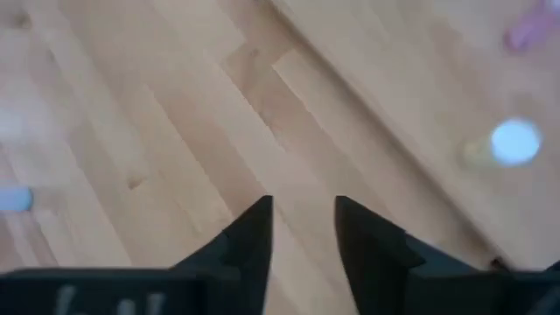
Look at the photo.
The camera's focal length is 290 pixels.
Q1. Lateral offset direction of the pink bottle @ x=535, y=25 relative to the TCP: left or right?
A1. right

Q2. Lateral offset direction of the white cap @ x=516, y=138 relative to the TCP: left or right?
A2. right

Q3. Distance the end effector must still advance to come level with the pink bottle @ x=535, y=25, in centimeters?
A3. 15 cm

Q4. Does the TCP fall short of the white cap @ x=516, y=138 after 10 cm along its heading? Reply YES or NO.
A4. NO

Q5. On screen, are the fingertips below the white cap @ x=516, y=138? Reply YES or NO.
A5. YES

